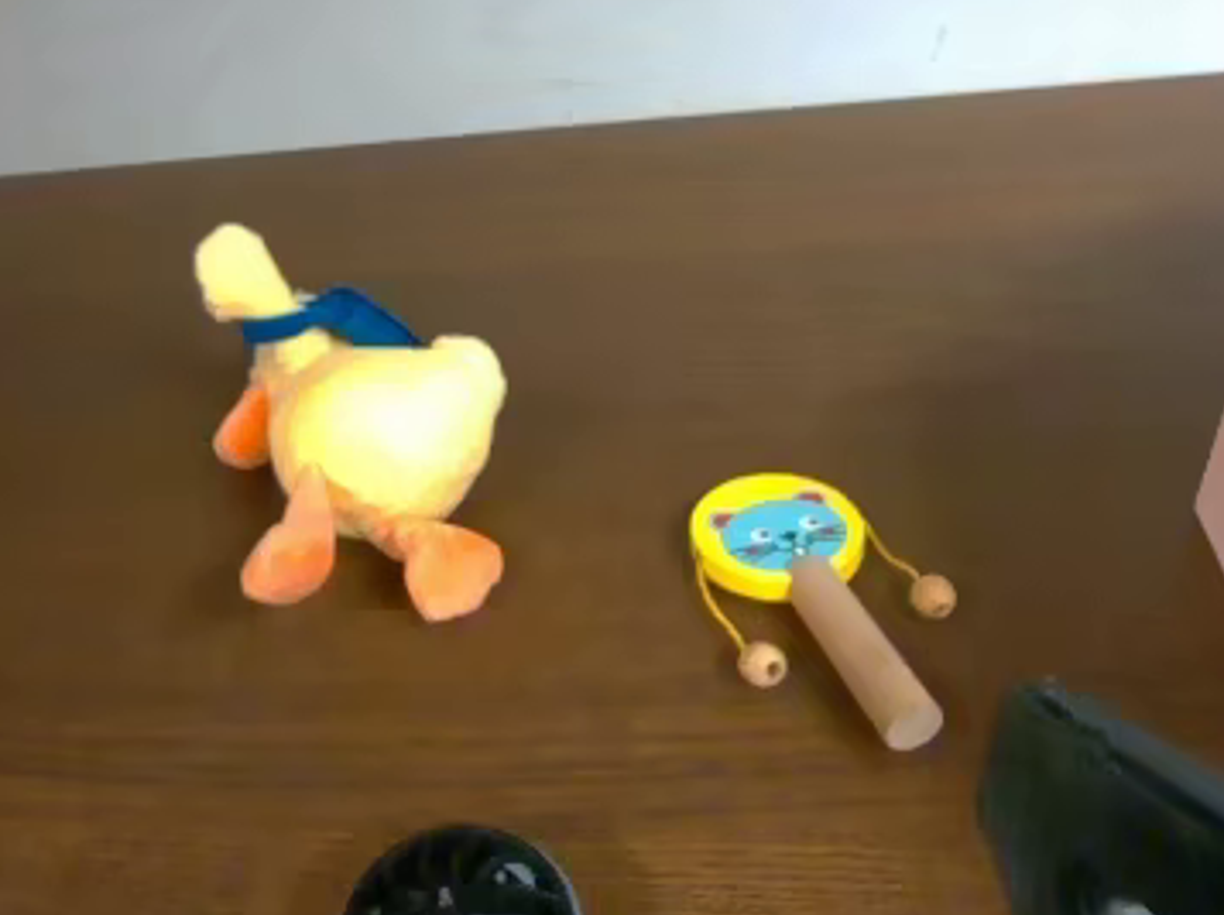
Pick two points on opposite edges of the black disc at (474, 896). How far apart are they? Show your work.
Physical size ≈ 4.8 cm
Opposite edges: (351, 896), (574, 896)
Apparent size = 574 - 351 = 223 px
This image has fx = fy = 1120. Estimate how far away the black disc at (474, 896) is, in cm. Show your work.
Depth = focal length * physical size / apparent size = 1120 * 4.8 / 223 = 24.1 cm
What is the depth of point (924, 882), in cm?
24.7
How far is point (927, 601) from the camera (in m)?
0.304
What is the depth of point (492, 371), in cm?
35.5
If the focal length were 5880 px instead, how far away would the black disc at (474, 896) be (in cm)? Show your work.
Depth = focal length * physical size / apparent size = 5880 * 4.8 / 223 = 126.6 cm
